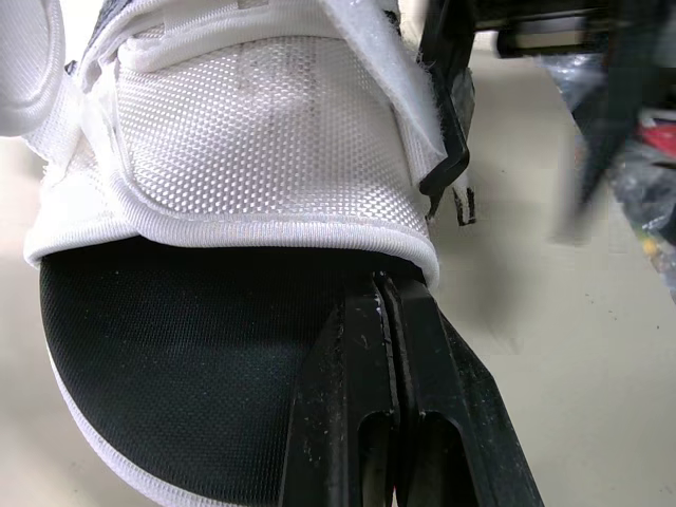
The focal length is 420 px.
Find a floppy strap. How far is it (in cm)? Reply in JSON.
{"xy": [264, 136], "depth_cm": 8.7}
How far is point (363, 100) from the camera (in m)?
0.09
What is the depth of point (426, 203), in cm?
10.1
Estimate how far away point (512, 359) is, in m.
0.12
